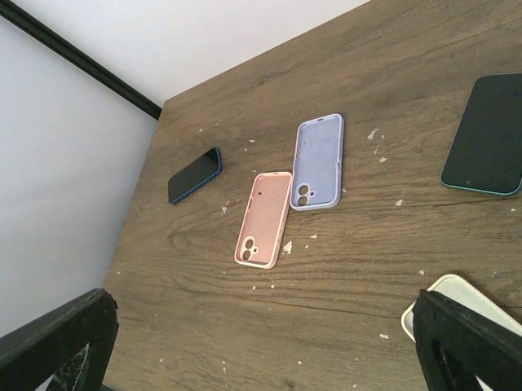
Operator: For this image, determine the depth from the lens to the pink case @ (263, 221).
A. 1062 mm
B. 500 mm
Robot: B
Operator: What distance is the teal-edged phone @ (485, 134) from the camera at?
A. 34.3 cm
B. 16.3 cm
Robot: A
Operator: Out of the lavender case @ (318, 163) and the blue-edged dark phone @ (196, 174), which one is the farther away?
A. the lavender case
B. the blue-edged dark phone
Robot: B
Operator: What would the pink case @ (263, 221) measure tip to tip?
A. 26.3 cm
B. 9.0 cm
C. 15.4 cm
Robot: C
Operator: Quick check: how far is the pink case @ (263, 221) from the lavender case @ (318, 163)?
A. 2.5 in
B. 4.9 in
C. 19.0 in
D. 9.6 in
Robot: B
